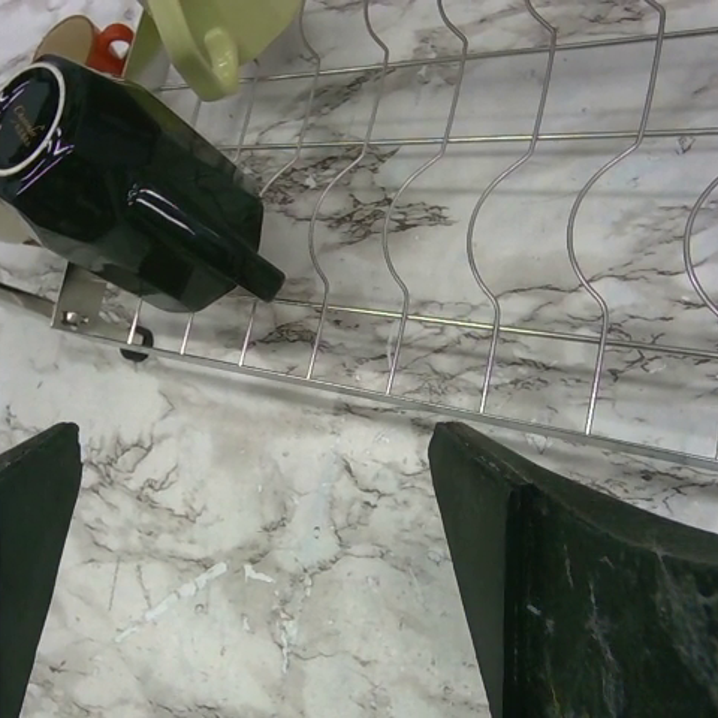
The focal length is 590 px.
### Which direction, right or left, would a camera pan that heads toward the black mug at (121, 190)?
left

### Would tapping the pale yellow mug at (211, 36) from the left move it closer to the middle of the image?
yes

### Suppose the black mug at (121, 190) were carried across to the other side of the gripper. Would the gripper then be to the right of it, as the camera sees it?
no

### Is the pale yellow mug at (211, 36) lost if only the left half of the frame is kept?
no

